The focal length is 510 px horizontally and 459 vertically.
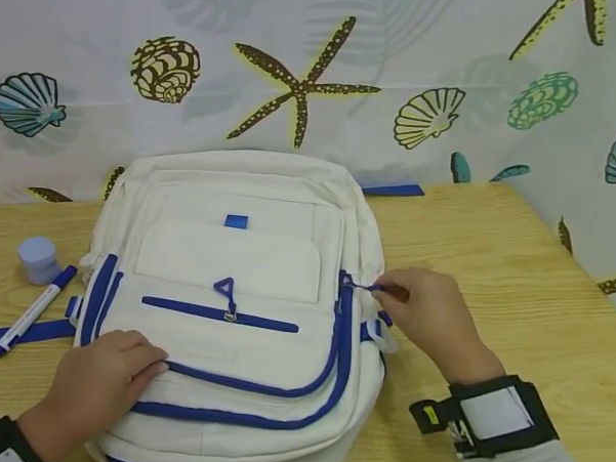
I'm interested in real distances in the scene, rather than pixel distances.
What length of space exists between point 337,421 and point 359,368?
0.063 meters

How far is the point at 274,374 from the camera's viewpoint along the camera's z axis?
472mm

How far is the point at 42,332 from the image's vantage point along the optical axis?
552mm

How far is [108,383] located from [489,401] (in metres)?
0.296

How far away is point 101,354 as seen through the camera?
395 millimetres

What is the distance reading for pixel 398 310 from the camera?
52.2 centimetres

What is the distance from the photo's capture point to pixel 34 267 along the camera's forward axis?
56.1cm

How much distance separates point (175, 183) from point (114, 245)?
0.415 ft

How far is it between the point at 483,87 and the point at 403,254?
264 mm

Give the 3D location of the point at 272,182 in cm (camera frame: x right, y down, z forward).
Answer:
(-4.6, -7.0, 67.0)

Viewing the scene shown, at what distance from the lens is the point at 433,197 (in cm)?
85.3

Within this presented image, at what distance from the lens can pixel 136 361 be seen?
0.407 meters

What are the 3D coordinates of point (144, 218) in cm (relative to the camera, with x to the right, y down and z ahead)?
(-19.9, -1.6, 61.0)

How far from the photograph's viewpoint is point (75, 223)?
2.206 ft

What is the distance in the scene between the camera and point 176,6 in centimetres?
50.9

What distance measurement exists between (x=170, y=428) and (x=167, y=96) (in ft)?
1.333

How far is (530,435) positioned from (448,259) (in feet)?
1.058

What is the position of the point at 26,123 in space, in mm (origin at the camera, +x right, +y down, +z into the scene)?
(-344, -147, 571)
